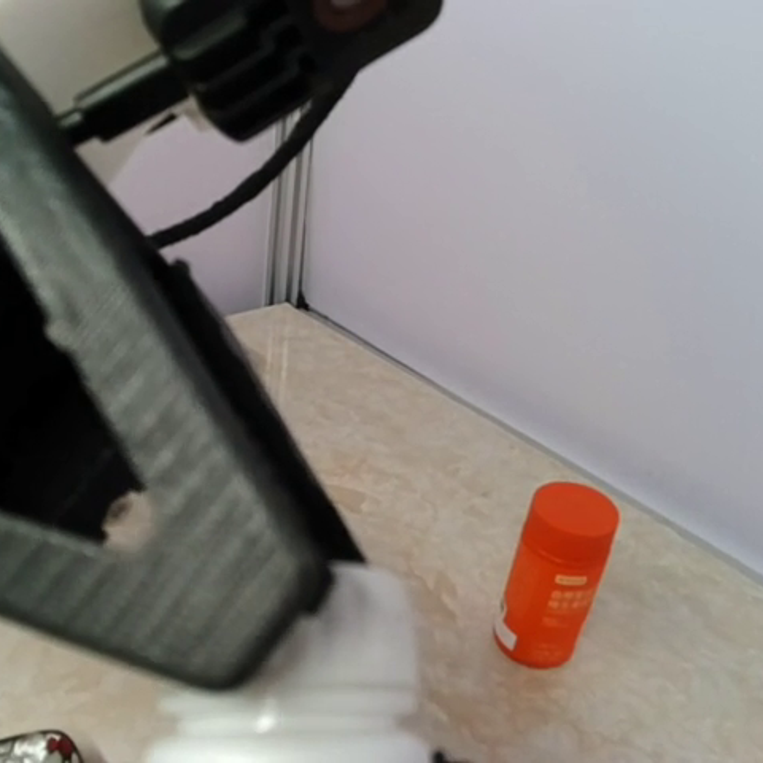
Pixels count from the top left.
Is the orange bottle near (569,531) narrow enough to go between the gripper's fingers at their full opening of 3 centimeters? no
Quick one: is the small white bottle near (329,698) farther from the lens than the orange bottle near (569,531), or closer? closer
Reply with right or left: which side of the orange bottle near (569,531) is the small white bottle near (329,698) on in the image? left
